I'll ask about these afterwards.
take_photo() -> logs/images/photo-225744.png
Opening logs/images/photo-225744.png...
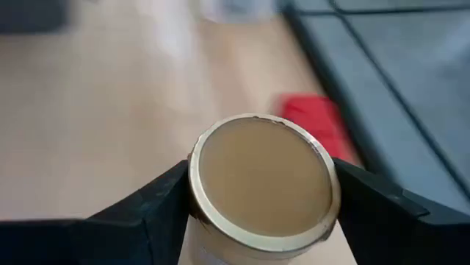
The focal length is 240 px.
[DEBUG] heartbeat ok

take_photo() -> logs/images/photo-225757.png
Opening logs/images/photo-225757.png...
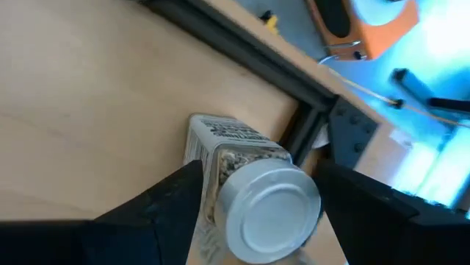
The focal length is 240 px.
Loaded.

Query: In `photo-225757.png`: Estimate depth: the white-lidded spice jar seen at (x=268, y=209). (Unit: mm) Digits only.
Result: 95
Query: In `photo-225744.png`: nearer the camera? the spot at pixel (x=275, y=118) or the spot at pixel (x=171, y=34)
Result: spot at pixel (x=275, y=118)
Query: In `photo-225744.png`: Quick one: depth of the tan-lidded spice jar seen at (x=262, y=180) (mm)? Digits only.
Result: 86
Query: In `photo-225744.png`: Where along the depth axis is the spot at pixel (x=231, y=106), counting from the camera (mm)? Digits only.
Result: 280
